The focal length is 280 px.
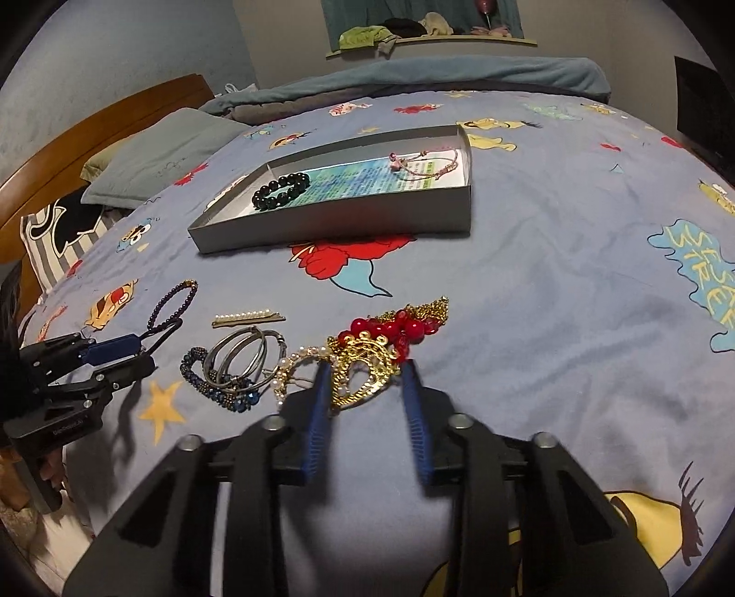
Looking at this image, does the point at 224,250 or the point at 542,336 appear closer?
the point at 542,336

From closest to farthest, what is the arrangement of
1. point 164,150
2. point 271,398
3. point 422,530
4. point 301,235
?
point 422,530 → point 271,398 → point 301,235 → point 164,150

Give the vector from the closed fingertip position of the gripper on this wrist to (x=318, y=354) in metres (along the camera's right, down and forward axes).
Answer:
(-0.024, -0.009, 0.011)

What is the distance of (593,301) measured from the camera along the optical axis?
11.7cm

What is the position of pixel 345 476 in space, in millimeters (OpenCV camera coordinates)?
(-7, 68, 95)

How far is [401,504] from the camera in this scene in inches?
3.23

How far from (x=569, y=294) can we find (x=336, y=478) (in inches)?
5.77

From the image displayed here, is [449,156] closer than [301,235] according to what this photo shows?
No

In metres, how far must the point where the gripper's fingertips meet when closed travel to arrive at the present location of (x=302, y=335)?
0.049

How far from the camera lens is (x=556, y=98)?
56.8 cm

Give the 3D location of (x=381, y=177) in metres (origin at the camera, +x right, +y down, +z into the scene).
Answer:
(0.020, -0.138, 0.294)

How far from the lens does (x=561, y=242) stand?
0.156 metres

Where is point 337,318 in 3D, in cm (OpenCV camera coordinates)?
(-1.5, 1.0, 16.0)

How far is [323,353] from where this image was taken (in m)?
0.139

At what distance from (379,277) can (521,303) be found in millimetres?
87

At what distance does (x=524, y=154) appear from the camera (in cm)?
27.1

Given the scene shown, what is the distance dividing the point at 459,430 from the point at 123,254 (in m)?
0.616

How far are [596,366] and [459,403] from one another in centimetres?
6.9

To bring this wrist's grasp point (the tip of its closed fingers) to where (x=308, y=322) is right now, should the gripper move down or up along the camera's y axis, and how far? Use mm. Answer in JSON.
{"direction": "up", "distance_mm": 24}

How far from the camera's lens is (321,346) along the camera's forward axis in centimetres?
14.8

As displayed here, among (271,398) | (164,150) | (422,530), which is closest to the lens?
(422,530)

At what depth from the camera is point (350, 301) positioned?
0.168 meters

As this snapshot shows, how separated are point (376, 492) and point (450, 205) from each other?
169mm

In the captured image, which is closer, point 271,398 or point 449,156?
point 271,398

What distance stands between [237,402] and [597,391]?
0.574 ft

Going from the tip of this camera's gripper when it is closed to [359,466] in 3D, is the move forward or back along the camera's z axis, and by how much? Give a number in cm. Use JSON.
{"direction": "back", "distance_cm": 3.3}

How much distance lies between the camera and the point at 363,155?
0.344m
